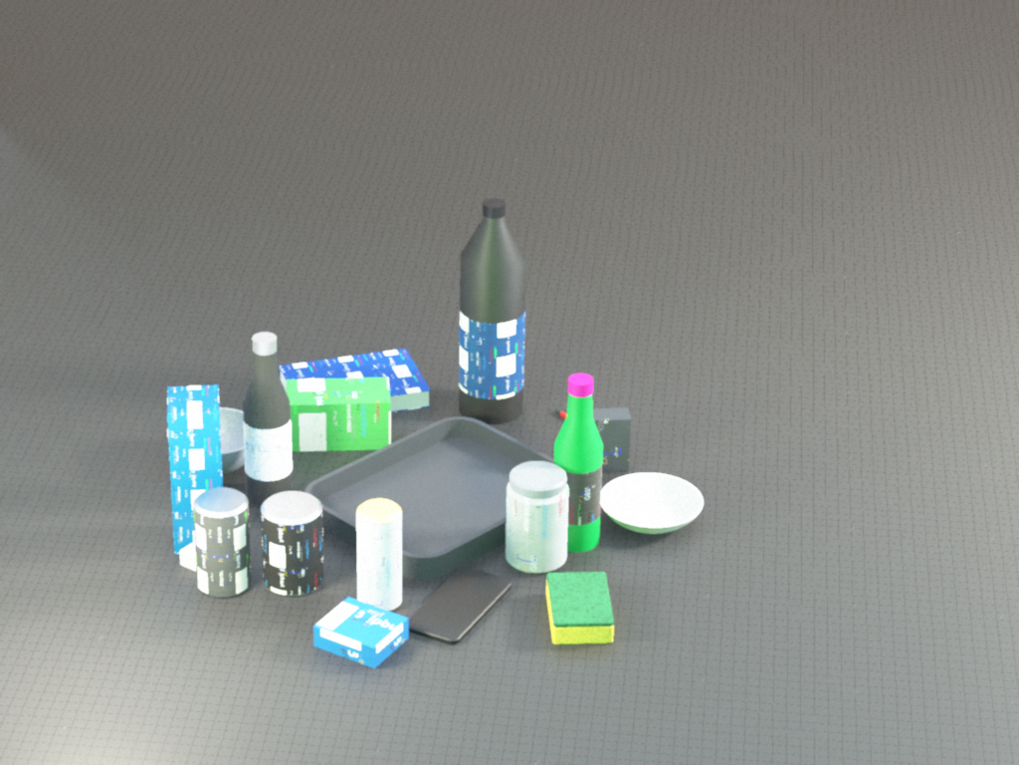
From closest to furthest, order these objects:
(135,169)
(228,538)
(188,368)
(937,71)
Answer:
1. (228,538)
2. (188,368)
3. (135,169)
4. (937,71)

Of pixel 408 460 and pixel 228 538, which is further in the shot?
pixel 408 460

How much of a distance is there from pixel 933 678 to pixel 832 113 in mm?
1661

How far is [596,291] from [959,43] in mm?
1223

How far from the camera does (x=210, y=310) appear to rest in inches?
153.78

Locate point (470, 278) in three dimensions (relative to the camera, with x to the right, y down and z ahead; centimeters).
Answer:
(-5.2, -13.7, 353.4)

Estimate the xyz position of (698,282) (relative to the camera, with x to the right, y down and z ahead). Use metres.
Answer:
(0.283, -0.150, 4.012)

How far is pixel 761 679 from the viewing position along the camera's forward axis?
3.12 m

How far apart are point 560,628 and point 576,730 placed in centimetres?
17.2

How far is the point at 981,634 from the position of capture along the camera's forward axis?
3.21 meters

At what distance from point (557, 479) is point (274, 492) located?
15.49 inches

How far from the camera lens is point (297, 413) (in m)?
3.53

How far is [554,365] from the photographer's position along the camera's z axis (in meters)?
3.78

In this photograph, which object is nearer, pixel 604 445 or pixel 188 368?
pixel 604 445

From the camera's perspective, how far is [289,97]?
4.60m

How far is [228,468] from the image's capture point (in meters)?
3.47

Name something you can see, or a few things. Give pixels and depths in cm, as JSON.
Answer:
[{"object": "can", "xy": [222, 542], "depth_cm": 320.6}, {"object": "bottle", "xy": [581, 465], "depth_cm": 329.2}]

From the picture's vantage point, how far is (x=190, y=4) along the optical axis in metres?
4.97
